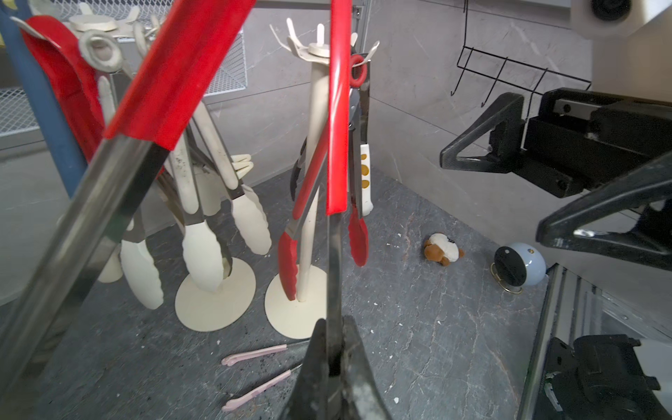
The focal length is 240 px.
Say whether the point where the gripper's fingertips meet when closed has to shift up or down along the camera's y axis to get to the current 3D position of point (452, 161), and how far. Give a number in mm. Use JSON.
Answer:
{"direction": "up", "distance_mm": 82}

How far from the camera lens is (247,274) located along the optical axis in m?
0.48

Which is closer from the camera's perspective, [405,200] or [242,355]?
[242,355]

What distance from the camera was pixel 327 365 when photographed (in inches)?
2.86

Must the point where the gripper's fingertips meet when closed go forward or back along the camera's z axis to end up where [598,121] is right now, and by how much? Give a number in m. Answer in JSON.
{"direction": "forward", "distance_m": 0.048}

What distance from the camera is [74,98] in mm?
181

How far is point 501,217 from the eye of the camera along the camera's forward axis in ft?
2.13

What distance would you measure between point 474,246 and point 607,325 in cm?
27.6

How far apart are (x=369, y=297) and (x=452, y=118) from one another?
48.5 centimetres

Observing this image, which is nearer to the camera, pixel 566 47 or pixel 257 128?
pixel 566 47

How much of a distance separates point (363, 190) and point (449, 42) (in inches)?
20.22

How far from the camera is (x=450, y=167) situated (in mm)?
208

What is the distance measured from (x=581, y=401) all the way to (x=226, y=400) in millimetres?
522

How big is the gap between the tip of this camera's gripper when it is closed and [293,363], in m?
0.36

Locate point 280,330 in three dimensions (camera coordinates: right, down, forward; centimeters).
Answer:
(-9.7, 21.4, 41.4)

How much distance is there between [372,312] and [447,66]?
576mm

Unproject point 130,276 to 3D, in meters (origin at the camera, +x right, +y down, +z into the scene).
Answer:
(-0.203, 0.070, 0.232)

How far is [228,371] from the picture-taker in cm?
36.8

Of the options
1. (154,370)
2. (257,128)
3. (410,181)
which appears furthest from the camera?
(410,181)

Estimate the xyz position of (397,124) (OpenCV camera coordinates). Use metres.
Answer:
(0.199, -0.228, 0.754)

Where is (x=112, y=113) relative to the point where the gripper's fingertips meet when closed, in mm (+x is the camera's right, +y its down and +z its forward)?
(-161, -109, 74)

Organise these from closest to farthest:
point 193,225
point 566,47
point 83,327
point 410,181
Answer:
point 193,225
point 83,327
point 566,47
point 410,181

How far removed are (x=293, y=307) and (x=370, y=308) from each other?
152mm

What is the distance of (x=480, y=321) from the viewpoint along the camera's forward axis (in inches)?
18.56

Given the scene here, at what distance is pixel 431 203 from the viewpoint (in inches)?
27.95

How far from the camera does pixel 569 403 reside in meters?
0.36

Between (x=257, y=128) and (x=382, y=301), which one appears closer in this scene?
(x=382, y=301)
